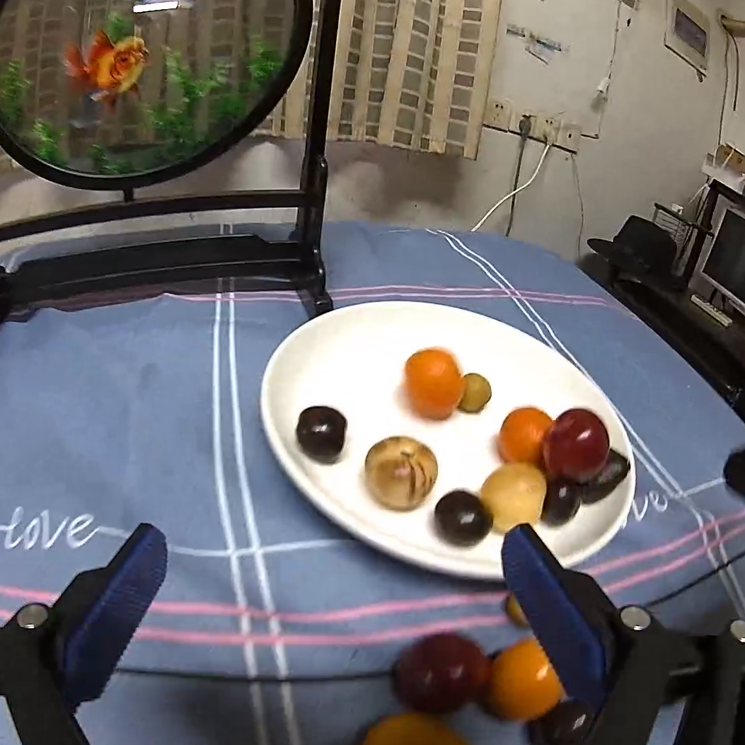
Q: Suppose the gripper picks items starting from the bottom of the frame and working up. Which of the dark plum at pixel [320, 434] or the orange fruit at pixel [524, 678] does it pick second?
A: the dark plum
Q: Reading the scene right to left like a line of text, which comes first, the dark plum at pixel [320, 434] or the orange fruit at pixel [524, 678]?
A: the orange fruit
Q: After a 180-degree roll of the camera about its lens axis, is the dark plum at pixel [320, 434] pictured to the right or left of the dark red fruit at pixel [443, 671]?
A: right
